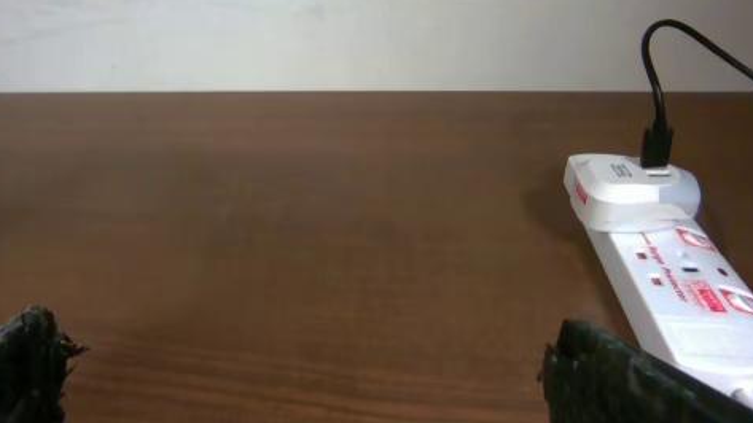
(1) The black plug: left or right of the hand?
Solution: Right.
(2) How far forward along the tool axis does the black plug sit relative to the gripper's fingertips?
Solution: 23.4cm.
